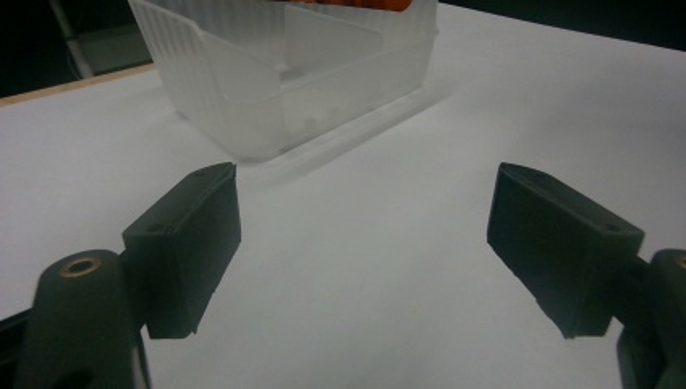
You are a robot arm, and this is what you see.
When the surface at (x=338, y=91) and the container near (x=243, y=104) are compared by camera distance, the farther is the surface at (x=338, y=91).
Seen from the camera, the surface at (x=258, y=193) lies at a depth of 226 millimetres.
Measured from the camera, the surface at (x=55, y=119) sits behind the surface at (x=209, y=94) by 65 millimetres.
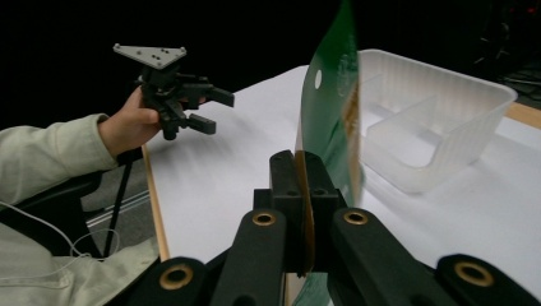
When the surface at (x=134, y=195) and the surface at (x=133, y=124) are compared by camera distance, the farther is the surface at (x=134, y=195).
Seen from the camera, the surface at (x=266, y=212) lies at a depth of 71 millimetres.
